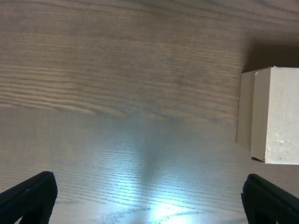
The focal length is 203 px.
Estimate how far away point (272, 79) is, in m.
0.276
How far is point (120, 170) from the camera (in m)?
0.398
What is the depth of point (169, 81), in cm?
38.2
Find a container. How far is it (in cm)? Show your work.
Pixel: (296, 115)
Endpoints: (290, 163), (294, 68)
Apparent size = sqrt((294 - 290)^2 + (163 - 68)^2) = 95 px
Real size: about 13.3 cm
Depth = focal length * real size / apparent size = 203 * 13.3 / 95 = 28.4 cm
